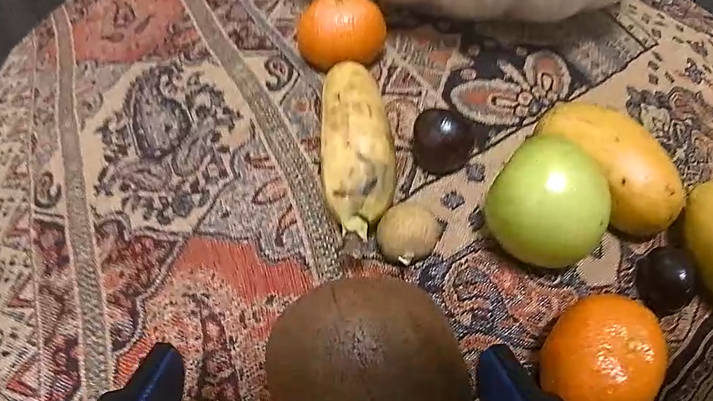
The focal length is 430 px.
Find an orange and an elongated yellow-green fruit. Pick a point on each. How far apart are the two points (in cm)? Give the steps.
Orange: at (605, 356), depth ≈ 10.6 cm
Elongated yellow-green fruit: at (359, 156), depth ≈ 16.0 cm
Difference in the image plane ≈ 9.7 cm
Depth difference = 16.0 - 10.6 = 5.4 cm
Distance = sqrt(difference in the image plane^2 + depth difference^2) = sqrt(9.7^2 + 5.4^2) = 11.1 cm
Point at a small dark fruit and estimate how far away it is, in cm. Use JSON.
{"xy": [663, 274], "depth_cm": 13.1}
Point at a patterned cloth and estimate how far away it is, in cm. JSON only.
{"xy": [144, 194], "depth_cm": 18.7}
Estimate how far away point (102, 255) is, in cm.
17.2
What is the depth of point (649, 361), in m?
0.103
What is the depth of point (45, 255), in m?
0.173
